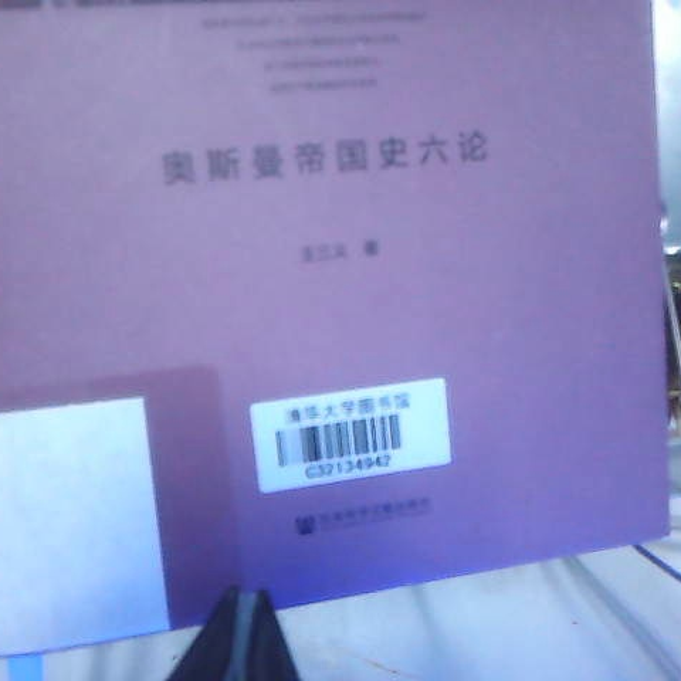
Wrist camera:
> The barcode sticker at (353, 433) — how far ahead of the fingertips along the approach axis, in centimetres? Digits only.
3.7
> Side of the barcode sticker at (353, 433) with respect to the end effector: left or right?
right
